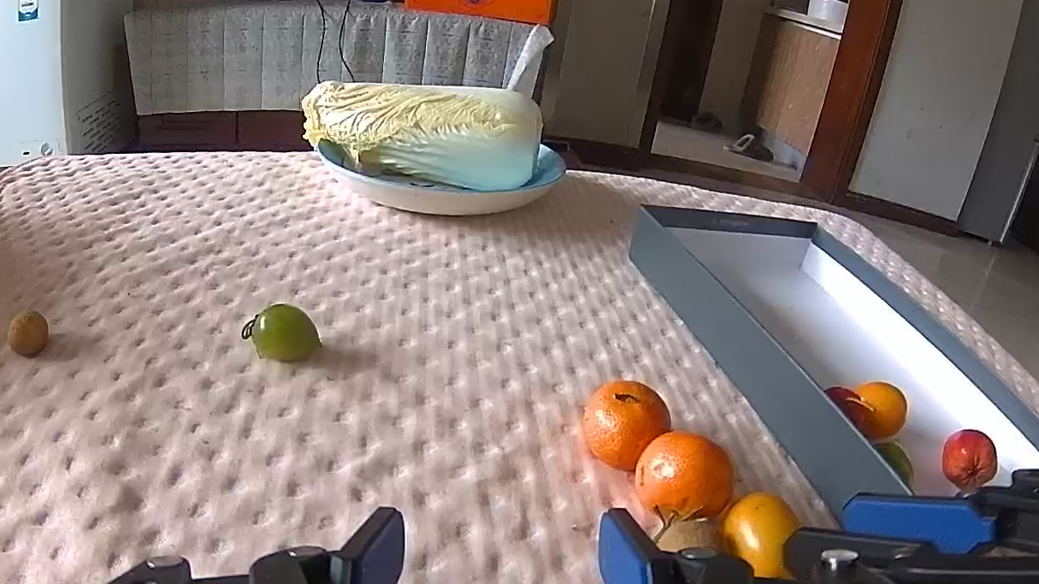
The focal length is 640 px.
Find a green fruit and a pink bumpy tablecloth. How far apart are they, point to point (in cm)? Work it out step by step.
Green fruit: at (283, 331), depth ≈ 28.6 cm
Pink bumpy tablecloth: at (162, 451), depth ≈ 23.7 cm
Gap in the image plane ≈ 6.5 cm
Depth gap = 28.6 - 23.7 = 4.9 cm
Straight-line distance = √(gap in the image plane² + depth gap²) = √(6.5² + 4.9²) = 8.1 cm
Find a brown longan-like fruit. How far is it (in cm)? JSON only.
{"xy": [30, 335], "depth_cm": 26.0}
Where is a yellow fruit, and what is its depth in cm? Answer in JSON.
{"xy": [758, 532], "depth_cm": 21.5}
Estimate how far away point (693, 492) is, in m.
0.225
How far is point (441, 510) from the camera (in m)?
0.237
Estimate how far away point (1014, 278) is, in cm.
238.1
